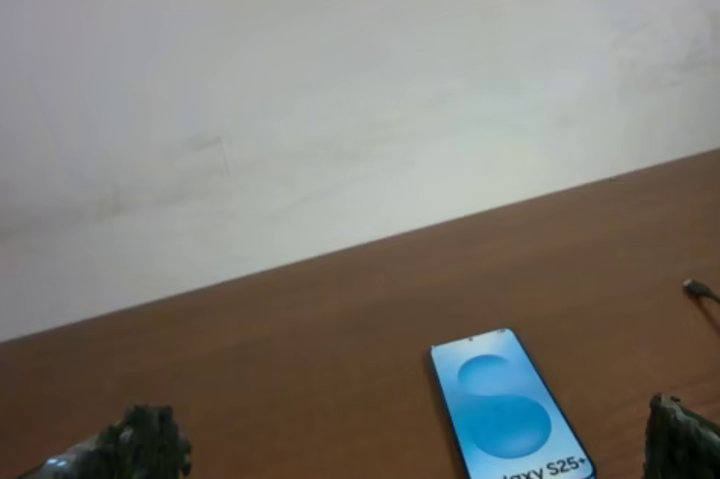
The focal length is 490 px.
the phone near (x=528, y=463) observed depth	31 centimeters.
end effector lateral offset to the phone	7 centimeters right.
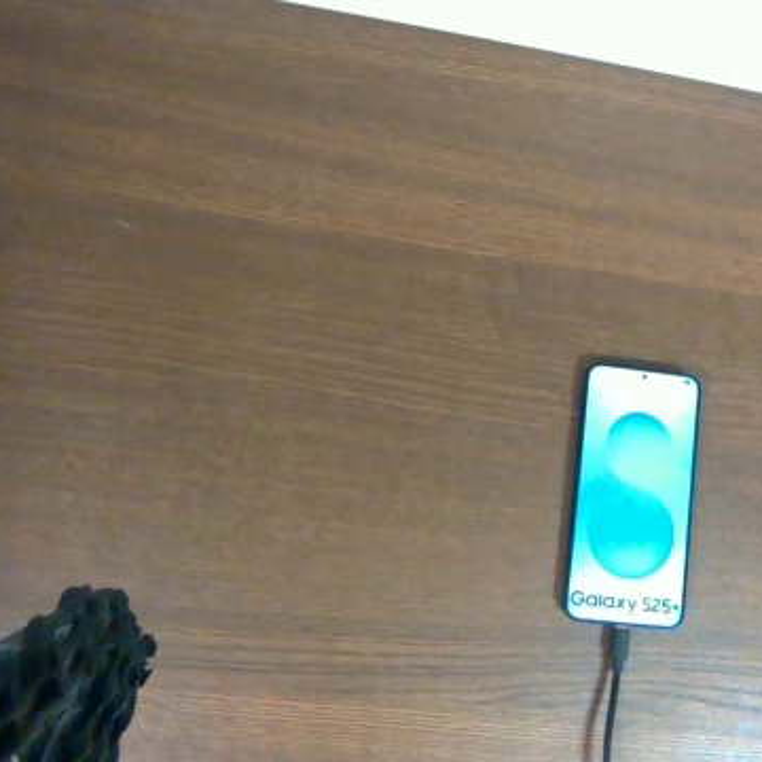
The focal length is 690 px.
the phone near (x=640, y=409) observed depth	44 centimeters.
end effector lateral offset to the phone	11 centimeters right.
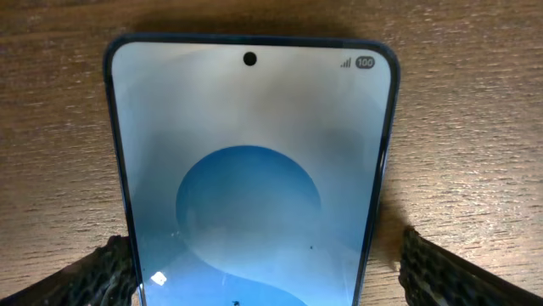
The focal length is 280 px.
the phone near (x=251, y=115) observed depth	7 centimeters.
